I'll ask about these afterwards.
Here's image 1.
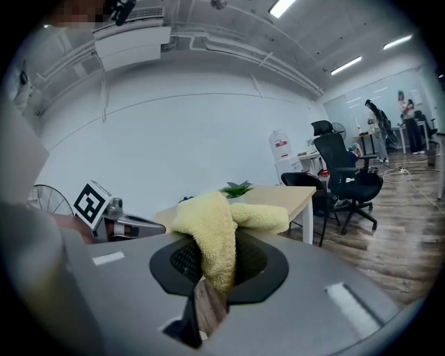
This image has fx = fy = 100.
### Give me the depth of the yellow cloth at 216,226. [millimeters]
81

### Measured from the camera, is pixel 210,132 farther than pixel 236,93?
Nope

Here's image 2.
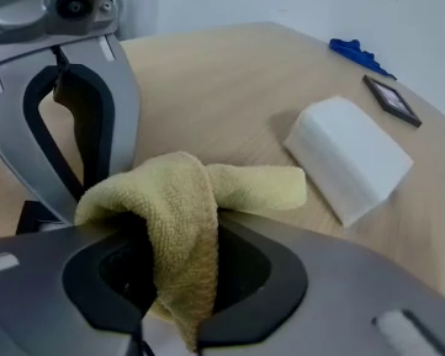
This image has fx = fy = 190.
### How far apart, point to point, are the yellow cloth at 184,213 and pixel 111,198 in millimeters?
34

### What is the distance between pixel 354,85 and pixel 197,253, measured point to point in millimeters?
480

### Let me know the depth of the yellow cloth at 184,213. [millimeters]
84

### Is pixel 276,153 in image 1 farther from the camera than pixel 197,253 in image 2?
Yep

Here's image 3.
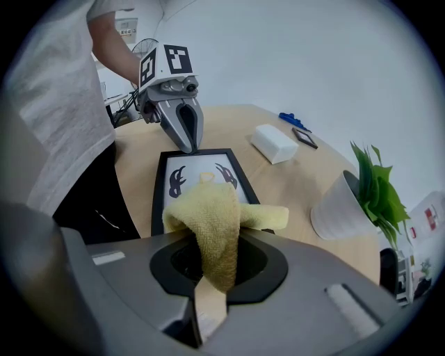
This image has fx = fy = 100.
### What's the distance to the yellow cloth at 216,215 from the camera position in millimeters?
78

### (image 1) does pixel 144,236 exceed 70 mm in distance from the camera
Yep

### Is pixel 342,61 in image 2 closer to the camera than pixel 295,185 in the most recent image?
Nope

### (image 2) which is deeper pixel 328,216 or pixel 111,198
pixel 328,216

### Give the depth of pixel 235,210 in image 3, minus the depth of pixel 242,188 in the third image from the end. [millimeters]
-395

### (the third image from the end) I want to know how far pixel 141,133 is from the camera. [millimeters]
1017

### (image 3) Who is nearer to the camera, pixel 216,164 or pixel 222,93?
pixel 216,164

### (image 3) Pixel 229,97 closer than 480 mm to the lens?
Nope

